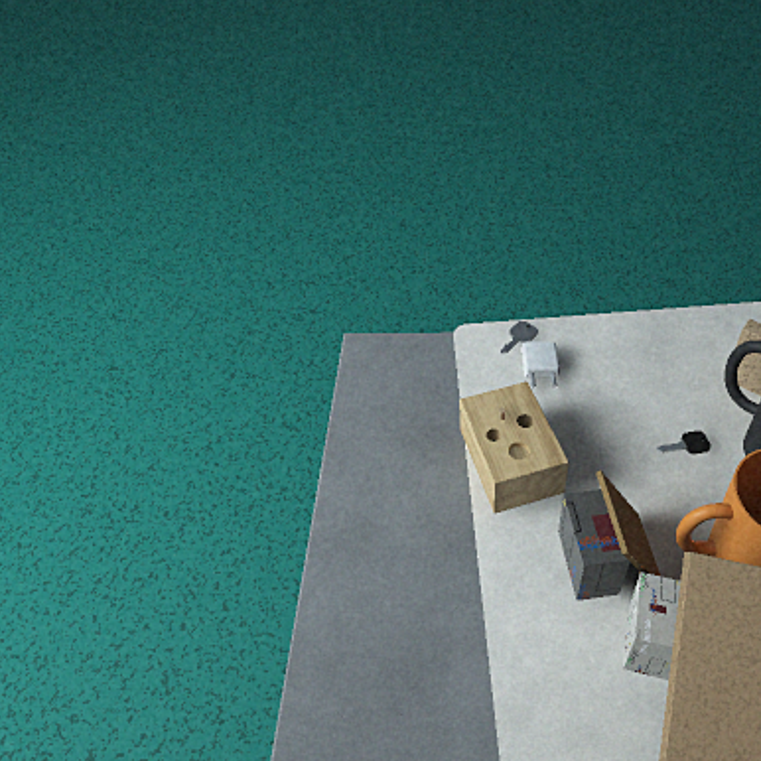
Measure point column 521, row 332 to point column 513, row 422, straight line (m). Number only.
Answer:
0.15
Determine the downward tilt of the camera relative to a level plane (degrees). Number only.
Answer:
49
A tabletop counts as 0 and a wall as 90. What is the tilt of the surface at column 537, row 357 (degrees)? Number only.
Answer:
2
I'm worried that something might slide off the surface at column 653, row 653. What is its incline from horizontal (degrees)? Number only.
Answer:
89
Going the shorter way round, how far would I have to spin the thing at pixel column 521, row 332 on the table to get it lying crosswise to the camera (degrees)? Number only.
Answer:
45
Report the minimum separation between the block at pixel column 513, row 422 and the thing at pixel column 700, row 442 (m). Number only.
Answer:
0.09
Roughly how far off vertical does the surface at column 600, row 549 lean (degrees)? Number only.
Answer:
90
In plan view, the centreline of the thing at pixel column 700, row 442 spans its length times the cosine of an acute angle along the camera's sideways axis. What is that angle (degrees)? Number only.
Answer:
7
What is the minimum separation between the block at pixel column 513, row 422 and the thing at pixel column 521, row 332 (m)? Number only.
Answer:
0.07
